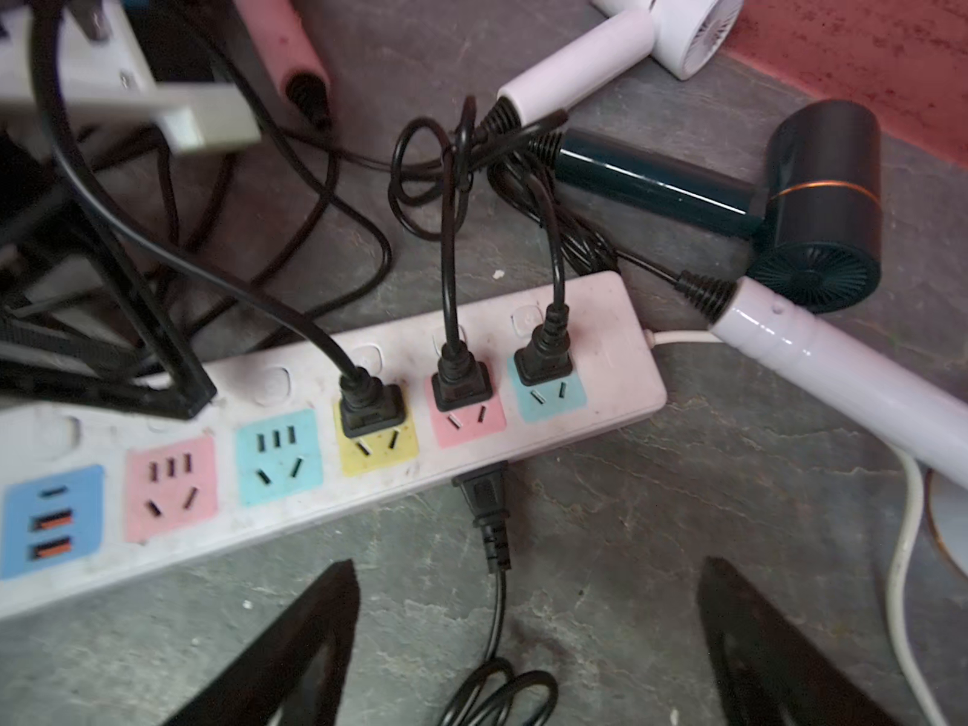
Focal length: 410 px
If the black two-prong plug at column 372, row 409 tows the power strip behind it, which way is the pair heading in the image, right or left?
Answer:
right
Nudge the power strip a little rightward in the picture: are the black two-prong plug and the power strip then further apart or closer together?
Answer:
closer together
